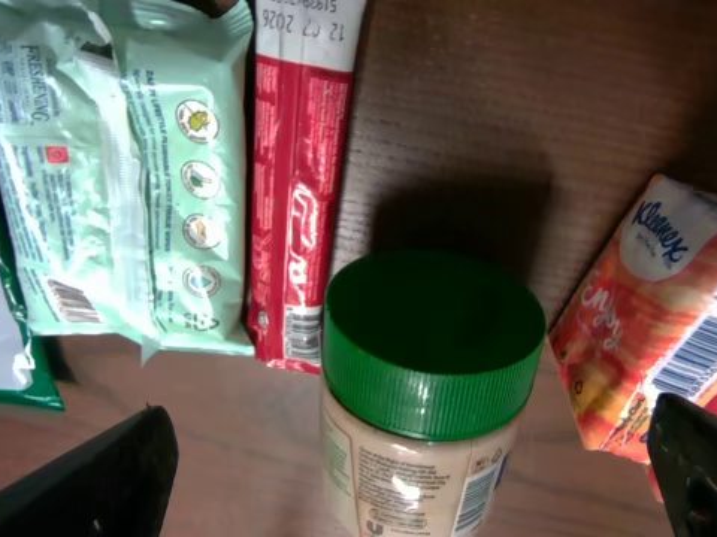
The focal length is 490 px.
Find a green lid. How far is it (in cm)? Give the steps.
Position in the image: (433, 336)
Edges: (324, 341), (540, 351)
Apparent size = sqrt((540 - 324)**2 + (351 - 341)**2) = 216 px
True size ~ 5.9 cm
Distance = focal length * true size / apparent size = 490 * 5.9 / 216 = 13.4 cm
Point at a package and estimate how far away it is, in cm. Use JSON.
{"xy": [696, 288], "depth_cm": 12.1}
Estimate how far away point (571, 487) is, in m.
0.232
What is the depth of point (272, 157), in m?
0.151
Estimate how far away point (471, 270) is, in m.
0.162
